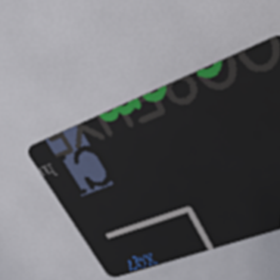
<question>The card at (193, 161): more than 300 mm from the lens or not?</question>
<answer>No.</answer>
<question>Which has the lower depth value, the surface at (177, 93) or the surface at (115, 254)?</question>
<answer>surface at (177, 93)</answer>
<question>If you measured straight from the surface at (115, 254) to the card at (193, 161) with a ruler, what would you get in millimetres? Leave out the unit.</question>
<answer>46</answer>
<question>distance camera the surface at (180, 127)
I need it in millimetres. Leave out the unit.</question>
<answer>143</answer>
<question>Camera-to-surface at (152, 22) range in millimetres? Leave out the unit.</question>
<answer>134</answer>
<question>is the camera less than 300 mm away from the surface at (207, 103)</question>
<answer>Yes.</answer>
